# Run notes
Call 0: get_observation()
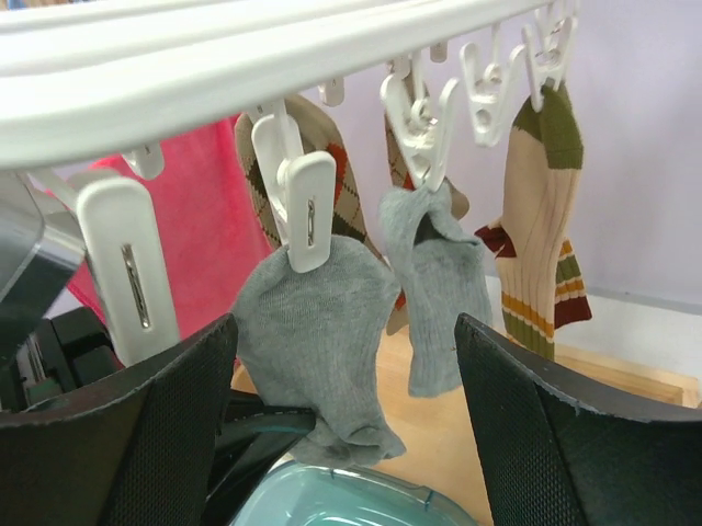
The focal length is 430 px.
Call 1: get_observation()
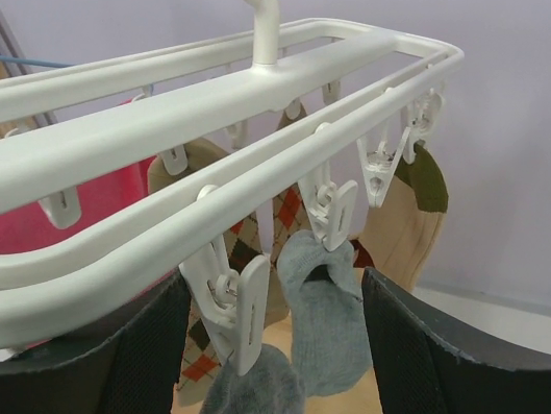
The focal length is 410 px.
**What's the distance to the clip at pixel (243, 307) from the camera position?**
14.2 centimetres

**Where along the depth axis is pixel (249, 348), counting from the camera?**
15.5 centimetres

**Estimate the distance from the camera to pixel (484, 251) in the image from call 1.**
60.8 centimetres

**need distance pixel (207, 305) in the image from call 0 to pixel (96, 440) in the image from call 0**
46.8 centimetres

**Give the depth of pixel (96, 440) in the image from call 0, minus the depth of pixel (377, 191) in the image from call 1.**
-19.4 centimetres

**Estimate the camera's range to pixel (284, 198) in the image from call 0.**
14.1 centimetres

